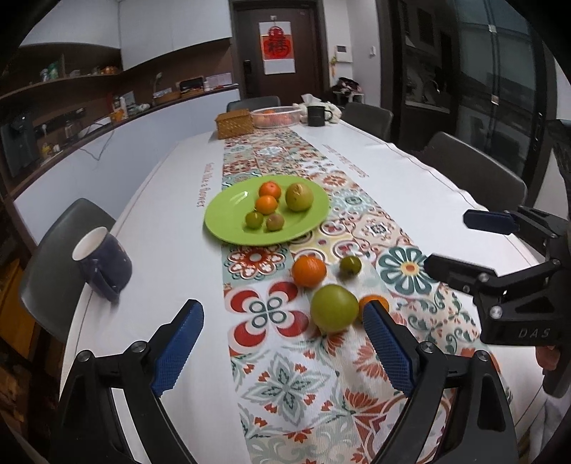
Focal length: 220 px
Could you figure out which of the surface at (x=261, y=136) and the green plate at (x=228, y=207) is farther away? The surface at (x=261, y=136)
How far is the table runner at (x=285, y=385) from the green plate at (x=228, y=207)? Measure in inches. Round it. 12 inches
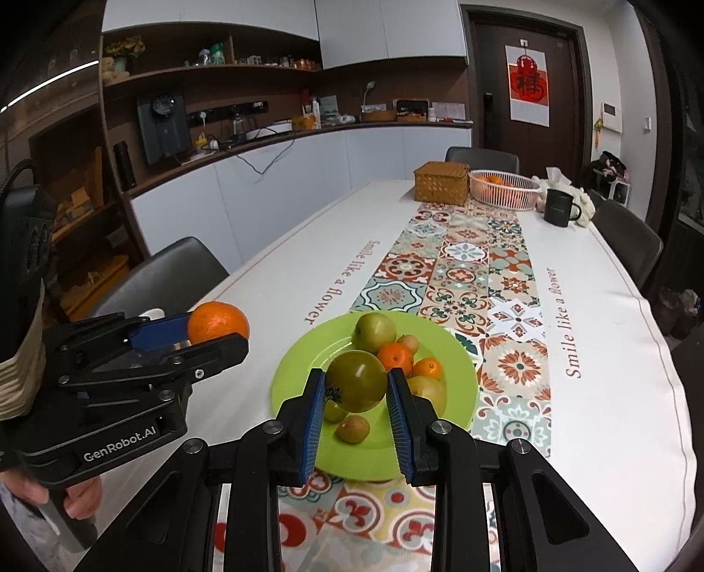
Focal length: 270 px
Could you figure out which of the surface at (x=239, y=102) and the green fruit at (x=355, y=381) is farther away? The surface at (x=239, y=102)
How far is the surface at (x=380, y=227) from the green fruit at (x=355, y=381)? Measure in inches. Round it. 23 inches
